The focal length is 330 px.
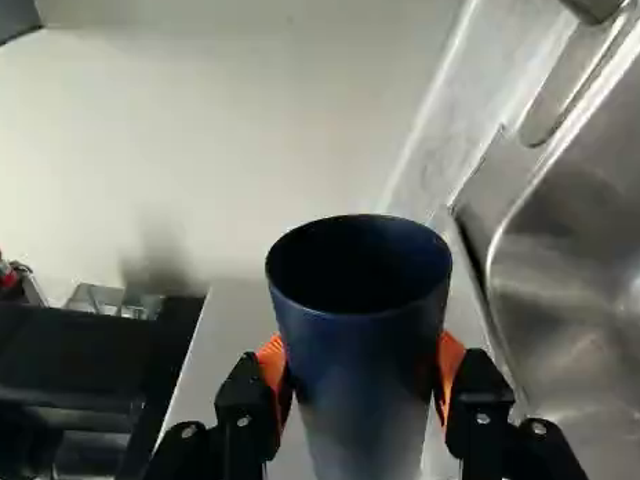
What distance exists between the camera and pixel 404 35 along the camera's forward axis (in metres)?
0.383

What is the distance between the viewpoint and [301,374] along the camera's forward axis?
0.115 metres

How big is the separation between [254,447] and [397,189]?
0.421 meters

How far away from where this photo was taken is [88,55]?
1.401ft

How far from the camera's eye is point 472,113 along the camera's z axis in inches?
15.75

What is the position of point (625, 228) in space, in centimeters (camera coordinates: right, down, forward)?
(32.8, -1.4, 31.9)

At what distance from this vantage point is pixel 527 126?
0.334 meters

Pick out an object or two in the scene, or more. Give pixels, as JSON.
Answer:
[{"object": "dark blue cup", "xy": [368, 348]}]

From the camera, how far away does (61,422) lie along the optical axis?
0.457 meters

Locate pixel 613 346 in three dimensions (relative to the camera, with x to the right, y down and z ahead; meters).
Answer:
(0.323, 0.116, 0.315)

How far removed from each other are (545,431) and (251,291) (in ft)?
1.595

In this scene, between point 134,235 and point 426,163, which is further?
point 134,235

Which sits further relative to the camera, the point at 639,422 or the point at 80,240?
the point at 80,240

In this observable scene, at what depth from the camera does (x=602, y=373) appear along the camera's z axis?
0.298 m

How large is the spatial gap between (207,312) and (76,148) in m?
0.283

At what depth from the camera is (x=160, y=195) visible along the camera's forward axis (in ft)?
1.797

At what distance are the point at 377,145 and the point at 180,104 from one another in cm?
25.5

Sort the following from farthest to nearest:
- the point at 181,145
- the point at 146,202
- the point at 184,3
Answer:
1. the point at 146,202
2. the point at 181,145
3. the point at 184,3
